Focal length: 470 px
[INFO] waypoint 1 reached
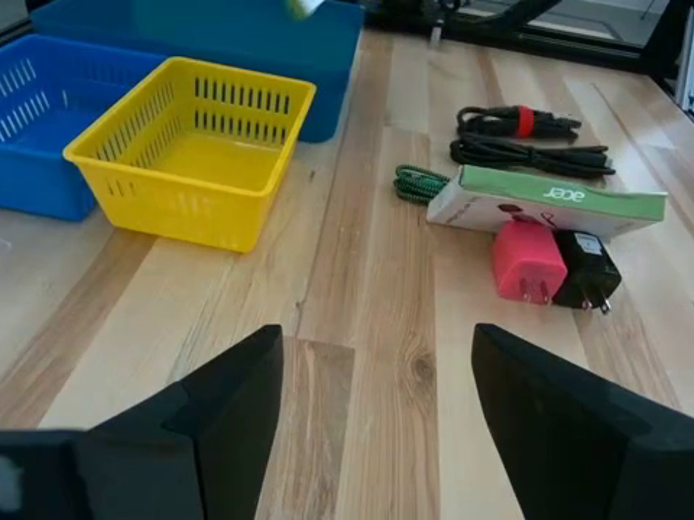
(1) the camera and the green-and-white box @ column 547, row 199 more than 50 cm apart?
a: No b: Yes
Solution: a
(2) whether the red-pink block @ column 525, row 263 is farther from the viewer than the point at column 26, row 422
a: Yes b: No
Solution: a
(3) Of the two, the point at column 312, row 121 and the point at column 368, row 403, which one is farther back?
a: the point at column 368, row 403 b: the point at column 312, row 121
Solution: b
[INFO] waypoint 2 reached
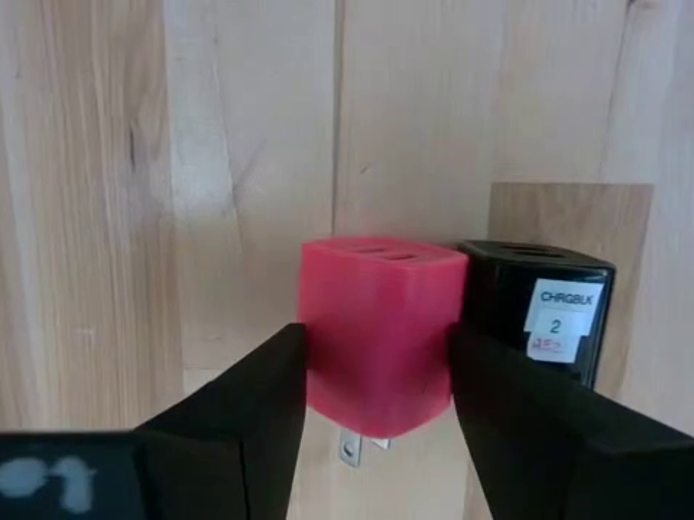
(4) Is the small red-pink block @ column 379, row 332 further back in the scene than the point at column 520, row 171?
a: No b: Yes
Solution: a
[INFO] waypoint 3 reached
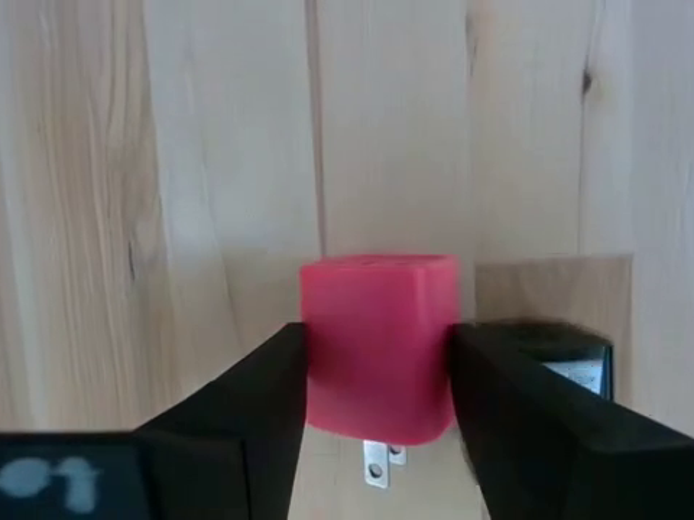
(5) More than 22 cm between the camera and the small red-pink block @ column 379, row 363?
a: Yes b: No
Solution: b
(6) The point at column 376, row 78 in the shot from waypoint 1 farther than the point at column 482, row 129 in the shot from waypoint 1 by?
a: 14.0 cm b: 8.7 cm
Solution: b
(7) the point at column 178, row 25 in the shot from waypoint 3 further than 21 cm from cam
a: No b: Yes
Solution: a
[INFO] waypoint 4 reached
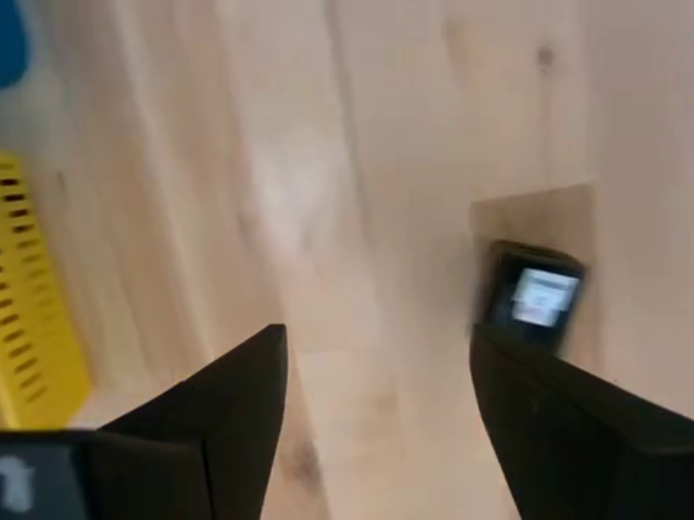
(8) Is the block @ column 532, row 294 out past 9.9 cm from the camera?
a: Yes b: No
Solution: a
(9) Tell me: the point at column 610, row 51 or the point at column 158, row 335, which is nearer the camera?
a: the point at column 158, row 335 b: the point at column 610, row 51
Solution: b
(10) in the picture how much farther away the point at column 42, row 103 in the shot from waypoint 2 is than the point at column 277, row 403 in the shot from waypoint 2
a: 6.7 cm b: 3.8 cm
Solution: b
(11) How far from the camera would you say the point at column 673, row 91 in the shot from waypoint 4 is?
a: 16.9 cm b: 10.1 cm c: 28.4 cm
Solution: a
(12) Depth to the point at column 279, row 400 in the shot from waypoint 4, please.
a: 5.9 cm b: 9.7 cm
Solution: b
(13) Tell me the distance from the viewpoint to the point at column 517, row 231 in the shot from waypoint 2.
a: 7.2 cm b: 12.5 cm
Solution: b
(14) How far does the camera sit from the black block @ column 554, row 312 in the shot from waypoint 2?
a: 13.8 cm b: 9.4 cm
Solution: b
